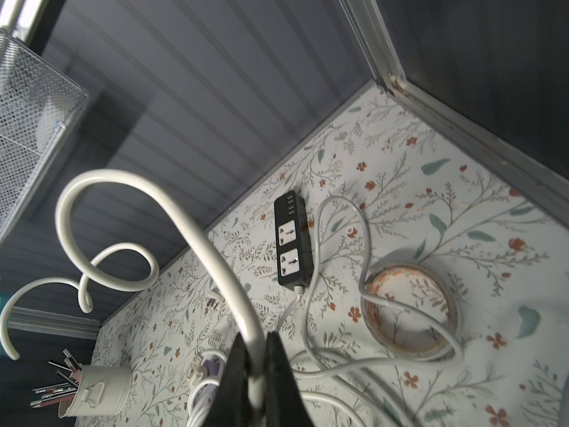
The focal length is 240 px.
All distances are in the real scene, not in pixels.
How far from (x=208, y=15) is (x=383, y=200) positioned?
0.373 meters

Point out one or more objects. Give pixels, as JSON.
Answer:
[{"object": "cord", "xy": [210, 258]}]

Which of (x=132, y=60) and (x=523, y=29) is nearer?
(x=523, y=29)

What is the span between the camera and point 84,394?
0.474 metres

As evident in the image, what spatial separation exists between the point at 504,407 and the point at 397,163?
264 millimetres

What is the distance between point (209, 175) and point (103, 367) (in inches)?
19.80

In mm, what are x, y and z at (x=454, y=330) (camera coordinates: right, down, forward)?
(152, 99, 236)

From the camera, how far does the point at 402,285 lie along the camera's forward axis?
299mm

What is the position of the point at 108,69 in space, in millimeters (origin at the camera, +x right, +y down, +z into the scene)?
(-292, -222, 364)

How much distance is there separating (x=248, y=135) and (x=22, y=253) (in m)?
0.659

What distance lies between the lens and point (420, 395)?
0.251 m

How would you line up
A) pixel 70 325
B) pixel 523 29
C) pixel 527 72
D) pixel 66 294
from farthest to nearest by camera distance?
pixel 70 325, pixel 66 294, pixel 527 72, pixel 523 29

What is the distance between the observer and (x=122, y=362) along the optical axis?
62.3 cm

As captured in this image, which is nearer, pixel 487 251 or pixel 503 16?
pixel 503 16

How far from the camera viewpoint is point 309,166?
481mm

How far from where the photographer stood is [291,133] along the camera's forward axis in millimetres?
537

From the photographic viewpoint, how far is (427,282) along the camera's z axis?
28.6 cm

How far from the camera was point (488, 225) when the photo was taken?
274 mm
